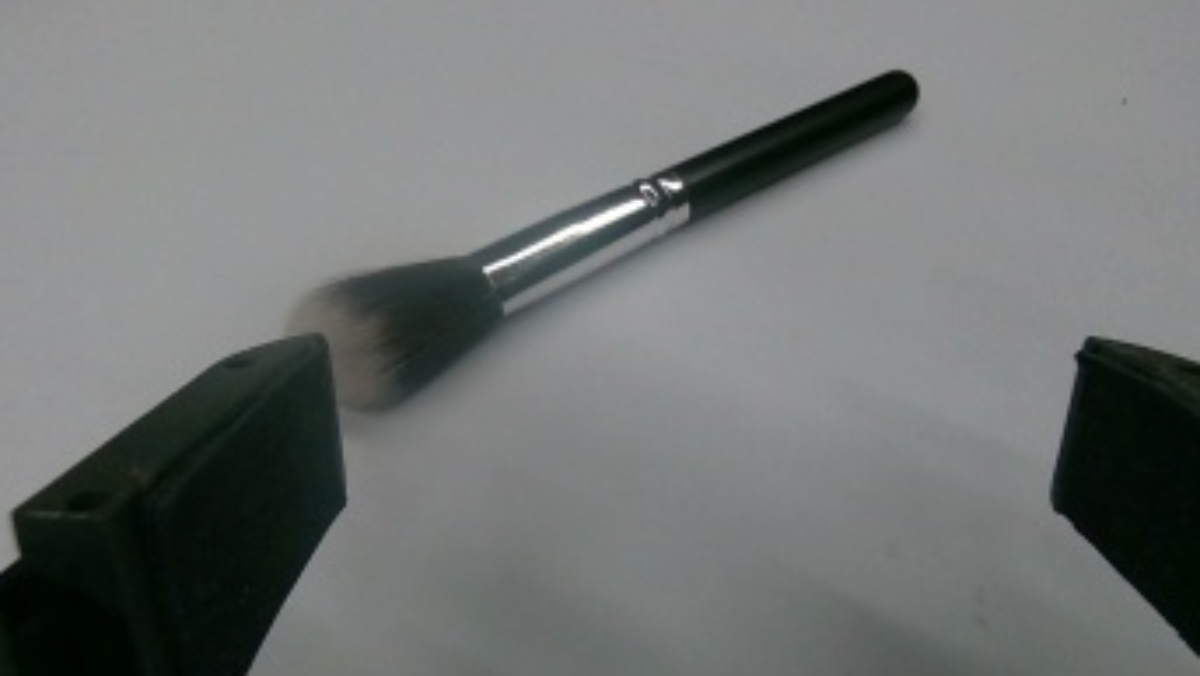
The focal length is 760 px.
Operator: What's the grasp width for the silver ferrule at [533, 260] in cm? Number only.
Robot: 1.2
